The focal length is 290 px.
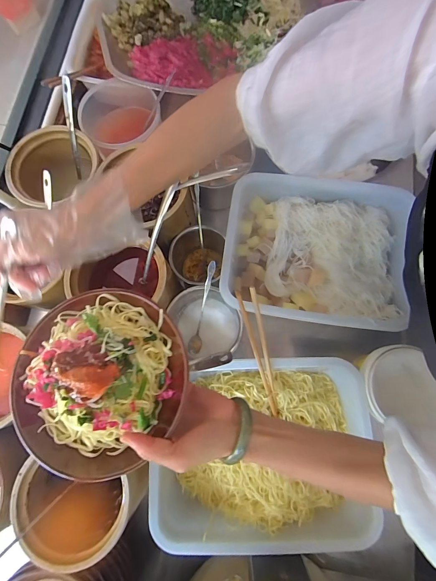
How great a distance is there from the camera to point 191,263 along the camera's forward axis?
2.092 feet

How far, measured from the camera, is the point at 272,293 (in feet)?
1.838

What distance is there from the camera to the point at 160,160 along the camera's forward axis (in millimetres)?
338

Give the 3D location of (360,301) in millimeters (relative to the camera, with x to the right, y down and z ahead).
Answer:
(252, 20, 520)

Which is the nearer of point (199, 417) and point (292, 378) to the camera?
point (199, 417)

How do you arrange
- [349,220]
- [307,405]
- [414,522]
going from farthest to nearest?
[349,220]
[307,405]
[414,522]

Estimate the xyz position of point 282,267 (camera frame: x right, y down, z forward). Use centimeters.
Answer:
(12.4, -4.4, 56.9)

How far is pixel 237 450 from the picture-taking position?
29.7cm

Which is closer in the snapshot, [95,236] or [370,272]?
[95,236]

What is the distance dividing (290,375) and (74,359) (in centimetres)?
36.6

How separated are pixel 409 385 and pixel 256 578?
0.378 meters

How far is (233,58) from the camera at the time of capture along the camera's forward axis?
63.1cm

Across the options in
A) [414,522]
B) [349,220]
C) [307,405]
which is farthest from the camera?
[349,220]

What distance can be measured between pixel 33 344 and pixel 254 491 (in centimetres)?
39.1

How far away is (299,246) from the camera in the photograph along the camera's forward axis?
1.896ft

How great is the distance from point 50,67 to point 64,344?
86.9 centimetres

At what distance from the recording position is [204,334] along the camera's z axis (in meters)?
0.561

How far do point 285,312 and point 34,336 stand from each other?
358 mm

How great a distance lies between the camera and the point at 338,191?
56.7cm

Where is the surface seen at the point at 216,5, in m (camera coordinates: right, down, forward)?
(-0.004, -0.638, 0.656)

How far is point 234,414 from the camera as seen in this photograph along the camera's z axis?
1.036ft

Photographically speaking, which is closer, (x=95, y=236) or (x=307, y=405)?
(x=95, y=236)

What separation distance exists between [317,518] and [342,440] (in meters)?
0.220
